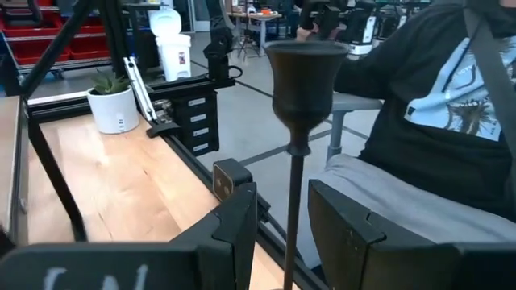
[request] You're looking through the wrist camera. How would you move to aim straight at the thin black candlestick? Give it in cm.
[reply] Right 0.6 cm / up 1.3 cm
